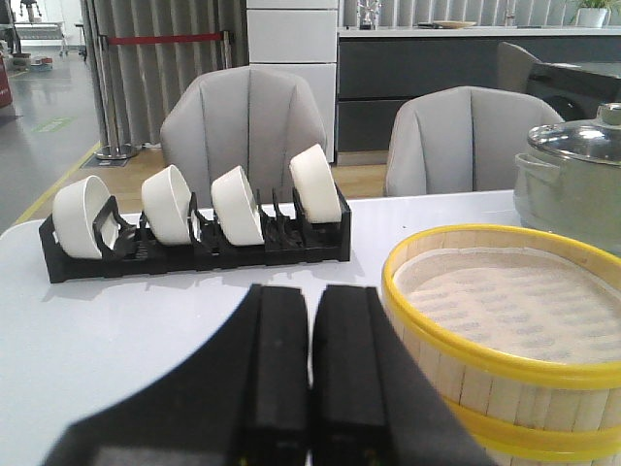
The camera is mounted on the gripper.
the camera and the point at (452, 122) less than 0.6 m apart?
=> no
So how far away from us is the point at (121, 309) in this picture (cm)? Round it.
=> 57 cm
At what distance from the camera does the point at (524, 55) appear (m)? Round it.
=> 2.50 m
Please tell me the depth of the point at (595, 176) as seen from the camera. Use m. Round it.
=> 0.65 m
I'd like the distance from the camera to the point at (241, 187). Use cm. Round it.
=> 63 cm
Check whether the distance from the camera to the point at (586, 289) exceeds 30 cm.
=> yes
